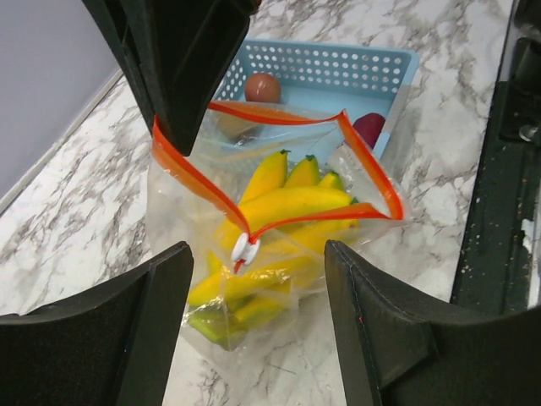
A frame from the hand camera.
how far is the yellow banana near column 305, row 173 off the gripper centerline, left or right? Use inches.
1.4 to the right
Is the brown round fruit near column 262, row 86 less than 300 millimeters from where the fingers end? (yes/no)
No
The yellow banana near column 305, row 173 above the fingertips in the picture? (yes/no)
Yes
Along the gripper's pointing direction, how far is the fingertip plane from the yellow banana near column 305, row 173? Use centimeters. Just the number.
12.1
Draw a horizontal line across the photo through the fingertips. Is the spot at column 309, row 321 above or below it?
Below
